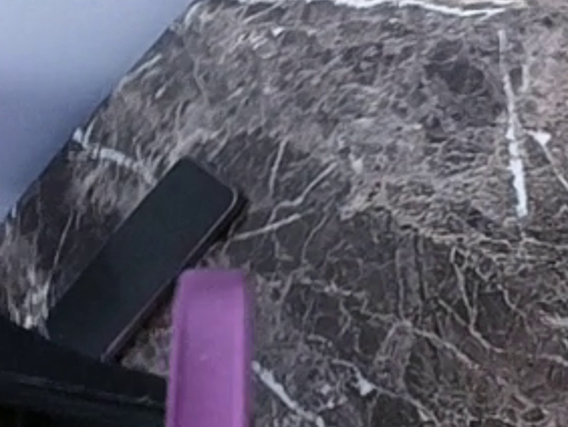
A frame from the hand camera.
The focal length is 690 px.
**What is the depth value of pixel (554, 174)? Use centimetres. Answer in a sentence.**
It's 29.2 cm away.

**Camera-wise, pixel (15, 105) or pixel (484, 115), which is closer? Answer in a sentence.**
I'd say pixel (484, 115).

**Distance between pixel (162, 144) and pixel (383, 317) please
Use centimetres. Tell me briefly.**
Around 23.1 cm, point to point.

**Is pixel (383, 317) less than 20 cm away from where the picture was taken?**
no

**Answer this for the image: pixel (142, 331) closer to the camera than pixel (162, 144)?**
yes

